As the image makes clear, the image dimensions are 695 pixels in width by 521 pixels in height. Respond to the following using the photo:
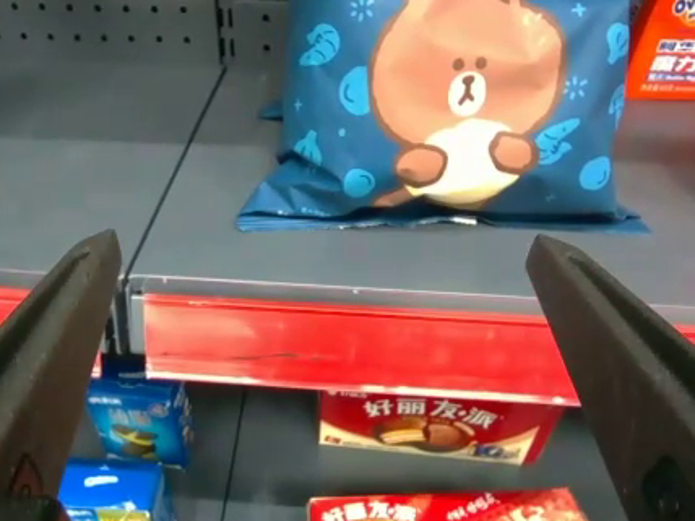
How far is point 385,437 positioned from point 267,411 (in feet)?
0.51

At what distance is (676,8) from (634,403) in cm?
43.1

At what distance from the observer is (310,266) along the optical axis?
10.26 inches

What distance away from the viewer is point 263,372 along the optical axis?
250 mm

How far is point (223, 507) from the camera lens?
1.923 ft

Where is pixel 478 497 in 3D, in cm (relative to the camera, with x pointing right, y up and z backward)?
(12.3, -22.8, -52.0)

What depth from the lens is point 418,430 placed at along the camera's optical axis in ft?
2.10

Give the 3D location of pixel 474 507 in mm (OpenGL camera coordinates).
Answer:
(117, -231, -506)

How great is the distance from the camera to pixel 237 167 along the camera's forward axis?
1.082 feet

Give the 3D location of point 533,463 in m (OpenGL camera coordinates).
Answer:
(0.225, -0.250, -0.673)

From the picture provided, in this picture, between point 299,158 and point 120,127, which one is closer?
point 299,158

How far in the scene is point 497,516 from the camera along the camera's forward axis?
1.639 feet

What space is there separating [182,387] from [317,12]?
45.3cm

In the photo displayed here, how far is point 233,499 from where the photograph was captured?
23.42 inches

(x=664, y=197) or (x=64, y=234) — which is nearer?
(x=64, y=234)

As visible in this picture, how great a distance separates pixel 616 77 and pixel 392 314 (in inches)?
6.09

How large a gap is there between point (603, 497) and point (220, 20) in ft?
2.20

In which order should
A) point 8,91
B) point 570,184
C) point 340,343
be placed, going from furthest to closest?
1. point 8,91
2. point 570,184
3. point 340,343

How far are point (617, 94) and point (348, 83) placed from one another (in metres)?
0.13

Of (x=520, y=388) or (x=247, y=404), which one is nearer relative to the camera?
(x=520, y=388)

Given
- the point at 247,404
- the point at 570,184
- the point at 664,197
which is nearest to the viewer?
the point at 570,184

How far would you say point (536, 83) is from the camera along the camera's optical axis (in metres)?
0.26

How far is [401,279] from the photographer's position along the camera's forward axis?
25.9cm
